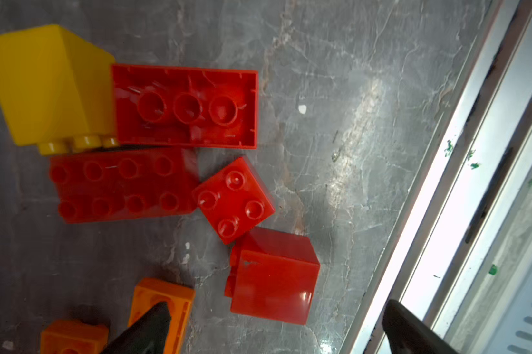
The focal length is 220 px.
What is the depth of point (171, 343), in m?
0.132
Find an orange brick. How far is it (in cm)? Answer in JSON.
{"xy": [153, 290], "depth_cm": 12.2}
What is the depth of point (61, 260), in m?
0.133
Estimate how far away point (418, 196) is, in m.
0.132
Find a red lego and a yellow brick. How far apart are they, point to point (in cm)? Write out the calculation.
Red lego: at (187, 107), depth ≈ 10.2 cm
Yellow brick: at (50, 72), depth ≈ 8.5 cm
Gap across the image ≈ 4.8 cm
Depth gap = 10.2 − 8.5 = 1.7 cm
Total distance = √(gap across the image² + depth gap²) = √(4.8² + 1.7²) = 5.1 cm
